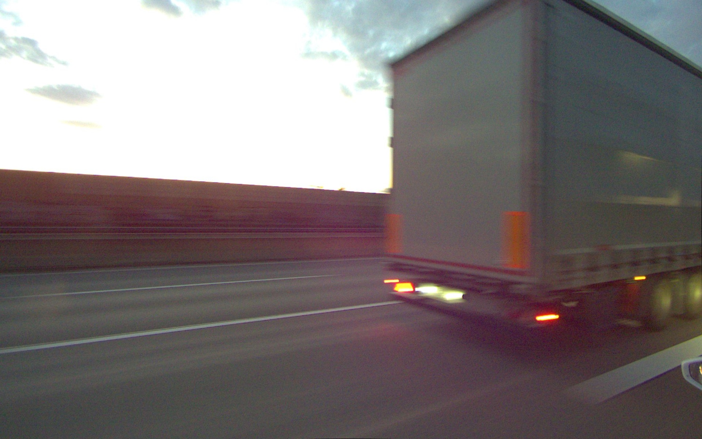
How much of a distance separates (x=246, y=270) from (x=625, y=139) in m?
9.54

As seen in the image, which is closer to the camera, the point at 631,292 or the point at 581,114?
the point at 581,114

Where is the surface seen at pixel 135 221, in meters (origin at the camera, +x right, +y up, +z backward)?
(-18.45, 0.04, -30.49)

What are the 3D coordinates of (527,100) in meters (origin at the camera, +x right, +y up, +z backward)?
(1.66, 1.12, -3.44)

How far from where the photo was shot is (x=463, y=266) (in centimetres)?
305

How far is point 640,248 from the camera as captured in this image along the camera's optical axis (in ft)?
15.4

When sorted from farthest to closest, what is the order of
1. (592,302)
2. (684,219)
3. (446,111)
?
(684,219)
(592,302)
(446,111)

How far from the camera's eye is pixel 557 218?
3.68m

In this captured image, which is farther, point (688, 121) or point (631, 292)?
point (688, 121)

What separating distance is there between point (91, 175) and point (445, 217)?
112 feet

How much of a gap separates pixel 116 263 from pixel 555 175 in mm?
12015

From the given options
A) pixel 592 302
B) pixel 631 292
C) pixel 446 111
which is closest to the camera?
pixel 446 111

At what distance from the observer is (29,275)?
9644mm

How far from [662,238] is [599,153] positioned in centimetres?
192

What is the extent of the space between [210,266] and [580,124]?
11091 mm

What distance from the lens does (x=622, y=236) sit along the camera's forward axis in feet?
14.8

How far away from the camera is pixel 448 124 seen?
9.66 feet

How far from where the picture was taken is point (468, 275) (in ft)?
10.1

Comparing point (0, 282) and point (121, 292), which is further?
point (0, 282)

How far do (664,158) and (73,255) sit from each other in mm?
14035

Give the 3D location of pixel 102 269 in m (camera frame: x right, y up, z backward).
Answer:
(-7.53, -1.35, -10.80)

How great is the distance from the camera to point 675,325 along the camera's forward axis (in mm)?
5382

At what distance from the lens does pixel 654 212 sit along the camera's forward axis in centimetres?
504
